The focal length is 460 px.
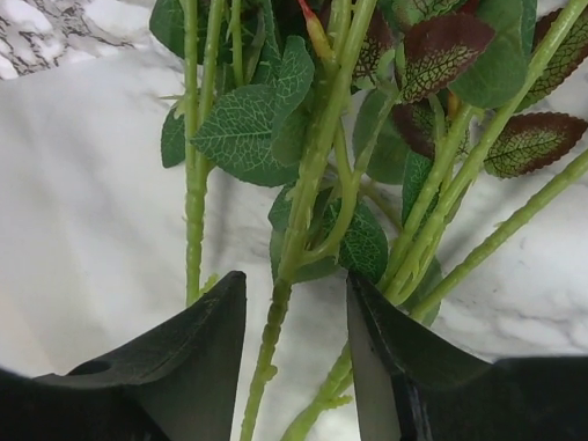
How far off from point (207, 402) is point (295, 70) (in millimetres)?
75

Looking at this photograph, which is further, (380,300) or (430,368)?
(380,300)

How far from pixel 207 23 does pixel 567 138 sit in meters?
0.11

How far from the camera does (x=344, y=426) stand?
0.19 metres

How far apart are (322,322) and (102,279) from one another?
97 mm

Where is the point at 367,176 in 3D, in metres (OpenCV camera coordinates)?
(0.026, -0.015, 0.156)

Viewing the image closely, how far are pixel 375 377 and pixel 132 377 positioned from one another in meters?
0.04

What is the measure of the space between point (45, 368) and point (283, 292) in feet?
0.50

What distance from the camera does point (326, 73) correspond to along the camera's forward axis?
0.11 m

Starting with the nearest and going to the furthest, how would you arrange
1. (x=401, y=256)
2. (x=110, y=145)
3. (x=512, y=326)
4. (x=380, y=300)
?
1. (x=380, y=300)
2. (x=401, y=256)
3. (x=512, y=326)
4. (x=110, y=145)

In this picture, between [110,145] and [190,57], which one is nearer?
[190,57]

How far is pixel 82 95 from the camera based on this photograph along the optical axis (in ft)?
0.58

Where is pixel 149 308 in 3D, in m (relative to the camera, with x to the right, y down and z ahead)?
(-0.061, 0.038, 0.196)

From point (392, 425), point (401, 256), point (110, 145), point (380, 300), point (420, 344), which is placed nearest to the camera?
point (392, 425)

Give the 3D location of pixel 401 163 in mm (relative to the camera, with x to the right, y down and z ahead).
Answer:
(34, -18, 145)

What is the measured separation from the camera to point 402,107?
12.9cm

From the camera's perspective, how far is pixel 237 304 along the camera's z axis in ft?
0.43

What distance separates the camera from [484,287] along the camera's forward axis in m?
0.16

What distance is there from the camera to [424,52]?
3.86 inches

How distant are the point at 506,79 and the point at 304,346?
0.409 feet

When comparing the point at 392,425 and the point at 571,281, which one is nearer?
the point at 392,425

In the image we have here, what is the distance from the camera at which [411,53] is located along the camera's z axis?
101mm

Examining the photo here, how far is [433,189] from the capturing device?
129mm
